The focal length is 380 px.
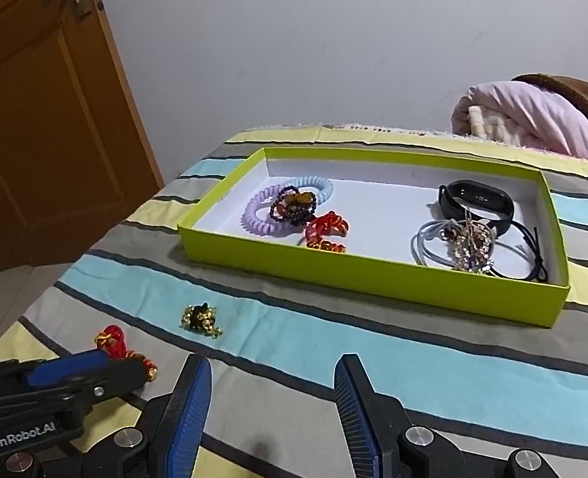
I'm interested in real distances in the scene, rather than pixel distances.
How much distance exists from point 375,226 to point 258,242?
10.0 cm

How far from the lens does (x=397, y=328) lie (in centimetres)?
21.3

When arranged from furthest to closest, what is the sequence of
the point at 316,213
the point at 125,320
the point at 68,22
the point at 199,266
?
the point at 68,22 → the point at 316,213 → the point at 199,266 → the point at 125,320

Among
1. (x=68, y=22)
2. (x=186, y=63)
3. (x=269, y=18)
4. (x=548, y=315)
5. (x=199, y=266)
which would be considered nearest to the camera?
(x=548, y=315)

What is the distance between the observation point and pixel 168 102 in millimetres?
1287

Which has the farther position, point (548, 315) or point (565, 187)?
point (565, 187)

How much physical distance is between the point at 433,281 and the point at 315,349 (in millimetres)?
80

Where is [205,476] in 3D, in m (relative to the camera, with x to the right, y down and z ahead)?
(-0.043, 0.116, 0.154)

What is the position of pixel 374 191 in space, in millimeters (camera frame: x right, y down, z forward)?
(74, -44, 338)

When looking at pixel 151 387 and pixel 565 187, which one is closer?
pixel 151 387

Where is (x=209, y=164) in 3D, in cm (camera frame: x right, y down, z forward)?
(-10.6, -9.6, 46.2)

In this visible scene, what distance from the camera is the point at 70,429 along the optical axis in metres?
0.117

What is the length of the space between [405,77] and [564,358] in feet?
4.147

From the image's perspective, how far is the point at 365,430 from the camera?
80mm

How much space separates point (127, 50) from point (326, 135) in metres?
1.096

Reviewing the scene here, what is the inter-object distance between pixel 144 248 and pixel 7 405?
0.739 ft

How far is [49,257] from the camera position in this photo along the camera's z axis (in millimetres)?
1315

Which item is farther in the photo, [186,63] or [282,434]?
[186,63]

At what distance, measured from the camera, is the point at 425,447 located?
0.070m

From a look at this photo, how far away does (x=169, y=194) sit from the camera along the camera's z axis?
1.342ft

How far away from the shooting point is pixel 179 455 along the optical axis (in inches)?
2.86

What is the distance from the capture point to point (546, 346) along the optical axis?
17.8cm

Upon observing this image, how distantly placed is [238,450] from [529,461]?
14.4cm
